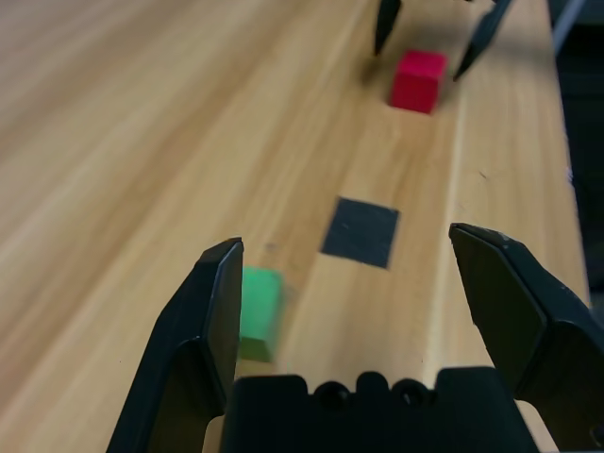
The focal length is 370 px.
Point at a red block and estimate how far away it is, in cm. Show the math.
Position in the image: (420, 71)
Opposite edges: (412, 109), (424, 52)
Span in pixels = √((424 − 412)² + (109 − 52)²) = 58 px
Actual span ≈ 5.4 cm
Depth = focal length × actual span ÷ span in pixels = 370 × 5.4 ÷ 58 = 34.4 cm
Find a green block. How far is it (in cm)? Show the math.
Position in the image: (260, 292)
Opposite edges: (258, 361), (263, 269)
Span in pixels = √((263 − 258)² + (361 − 269)²) = 92 px
Actual span ≈ 5.2 cm
Depth = focal length × actual span ÷ span in pixels = 370 × 5.2 ÷ 92 = 20.9 cm
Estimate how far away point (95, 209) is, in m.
0.29
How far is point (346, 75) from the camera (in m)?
0.40
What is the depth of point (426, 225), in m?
0.28
